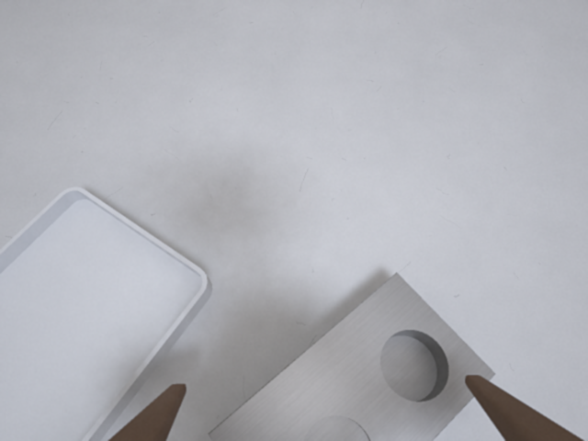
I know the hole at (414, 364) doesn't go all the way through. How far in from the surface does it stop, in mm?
16
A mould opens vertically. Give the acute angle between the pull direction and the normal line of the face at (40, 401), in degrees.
0
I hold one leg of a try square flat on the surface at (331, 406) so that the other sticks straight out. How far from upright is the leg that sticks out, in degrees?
0
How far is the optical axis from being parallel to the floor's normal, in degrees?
26
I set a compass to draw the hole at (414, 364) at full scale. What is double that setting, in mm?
29
